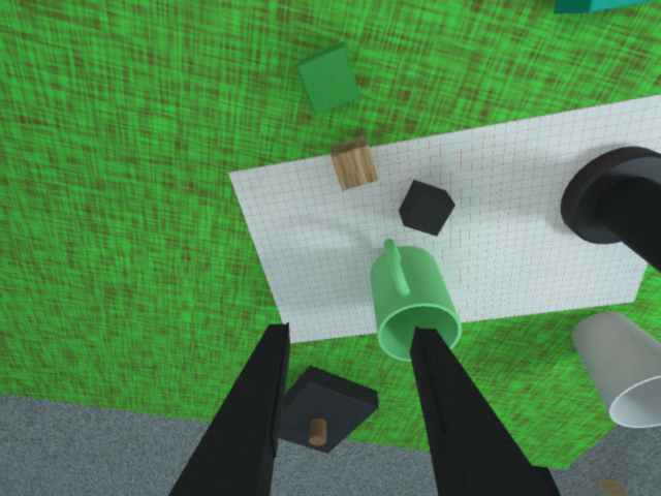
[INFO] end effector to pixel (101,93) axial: 8.5 inches.
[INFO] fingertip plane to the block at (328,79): 7.0 inches.
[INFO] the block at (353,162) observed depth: 11.2 inches.
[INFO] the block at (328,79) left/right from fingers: Left: 0.4 inches.
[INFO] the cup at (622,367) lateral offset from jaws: Right: 11.0 inches.
